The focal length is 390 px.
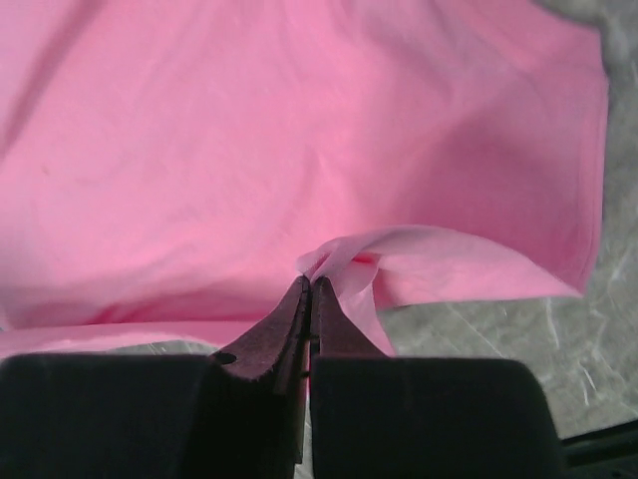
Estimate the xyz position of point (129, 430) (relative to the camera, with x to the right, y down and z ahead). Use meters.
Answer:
(-0.015, 0.015, 0.030)

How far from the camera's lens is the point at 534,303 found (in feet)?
0.831

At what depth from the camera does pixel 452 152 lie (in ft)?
0.746

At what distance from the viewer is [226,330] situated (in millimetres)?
347

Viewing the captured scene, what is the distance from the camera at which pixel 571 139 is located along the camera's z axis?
205 mm

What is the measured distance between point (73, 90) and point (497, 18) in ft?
0.955

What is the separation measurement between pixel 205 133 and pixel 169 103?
32 mm

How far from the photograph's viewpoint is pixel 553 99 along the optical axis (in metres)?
0.199

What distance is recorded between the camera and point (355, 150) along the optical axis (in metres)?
0.244

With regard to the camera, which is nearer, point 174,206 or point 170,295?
point 174,206

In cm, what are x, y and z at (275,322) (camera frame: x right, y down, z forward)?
(-1.3, 2.1, 9.7)

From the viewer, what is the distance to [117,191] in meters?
0.323

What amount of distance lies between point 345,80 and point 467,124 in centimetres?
7.4

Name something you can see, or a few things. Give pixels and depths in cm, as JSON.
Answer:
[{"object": "pink cloth", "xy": [299, 129], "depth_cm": 24.9}]

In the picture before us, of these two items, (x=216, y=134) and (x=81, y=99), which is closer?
(x=216, y=134)

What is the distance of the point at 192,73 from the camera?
254 mm

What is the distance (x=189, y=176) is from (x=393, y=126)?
6.14 inches

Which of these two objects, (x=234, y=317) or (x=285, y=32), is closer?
(x=285, y=32)
